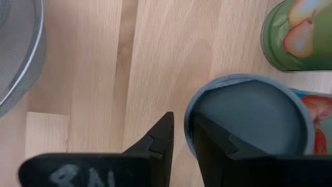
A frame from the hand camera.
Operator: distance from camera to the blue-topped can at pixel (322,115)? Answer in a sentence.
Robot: From the lens, the blue-topped can at pixel (322,115) is about 9.5 centimeters away.
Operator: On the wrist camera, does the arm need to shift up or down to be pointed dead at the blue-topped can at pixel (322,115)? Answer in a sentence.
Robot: For pointing at the blue-topped can at pixel (322,115), the required shift in the wrist image is up.
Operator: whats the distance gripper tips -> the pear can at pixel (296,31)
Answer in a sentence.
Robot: The pear can at pixel (296,31) sits 10.3 centimeters from the gripper's fingertips.
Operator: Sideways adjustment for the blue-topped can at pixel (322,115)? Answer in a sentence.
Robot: The side offset from the fingertips to the blue-topped can at pixel (322,115) works out to 7.9 centimeters to the right.
